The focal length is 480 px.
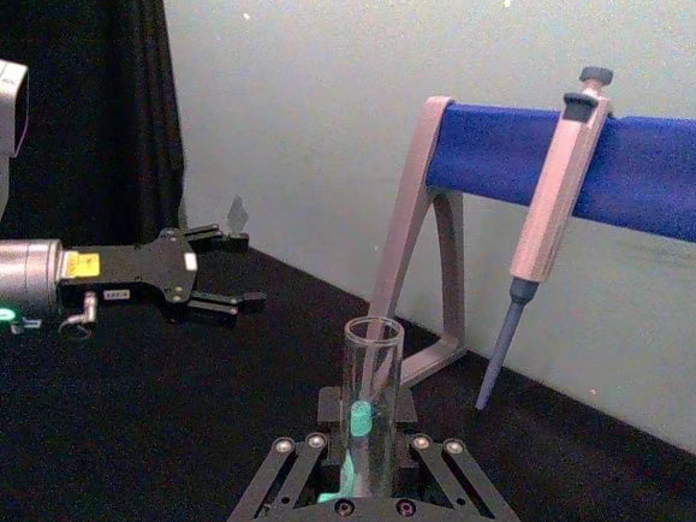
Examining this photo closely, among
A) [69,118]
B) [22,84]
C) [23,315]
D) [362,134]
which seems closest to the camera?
[22,84]

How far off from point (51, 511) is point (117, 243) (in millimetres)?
755

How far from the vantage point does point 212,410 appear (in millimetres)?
415

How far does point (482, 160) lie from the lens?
1.169 ft

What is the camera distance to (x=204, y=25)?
2.580 ft

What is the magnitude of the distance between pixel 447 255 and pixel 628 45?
22.9 centimetres

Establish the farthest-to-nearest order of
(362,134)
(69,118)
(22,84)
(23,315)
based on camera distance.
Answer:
1. (69,118)
2. (362,134)
3. (23,315)
4. (22,84)

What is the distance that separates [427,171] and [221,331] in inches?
12.04

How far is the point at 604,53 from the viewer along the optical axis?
0.388m

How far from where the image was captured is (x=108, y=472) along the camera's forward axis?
13.56 inches

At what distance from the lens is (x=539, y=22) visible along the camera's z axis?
41.7cm

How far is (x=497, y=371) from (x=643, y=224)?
0.130 meters

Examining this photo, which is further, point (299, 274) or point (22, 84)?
point (299, 274)

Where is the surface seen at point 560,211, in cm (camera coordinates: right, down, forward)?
(13.2, -3.1, 29.3)

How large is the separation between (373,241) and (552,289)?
24.2cm

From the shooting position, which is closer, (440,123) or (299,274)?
(440,123)

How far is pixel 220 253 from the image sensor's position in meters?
0.797

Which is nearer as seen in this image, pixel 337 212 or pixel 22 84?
pixel 22 84

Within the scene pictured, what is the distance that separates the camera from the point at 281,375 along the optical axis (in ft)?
1.546

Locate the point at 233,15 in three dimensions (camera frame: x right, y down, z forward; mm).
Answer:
(-179, -385, 726)

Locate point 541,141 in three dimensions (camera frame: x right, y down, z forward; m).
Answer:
(0.134, -0.083, 0.325)

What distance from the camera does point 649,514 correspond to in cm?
33.6

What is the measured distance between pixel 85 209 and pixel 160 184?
149 millimetres
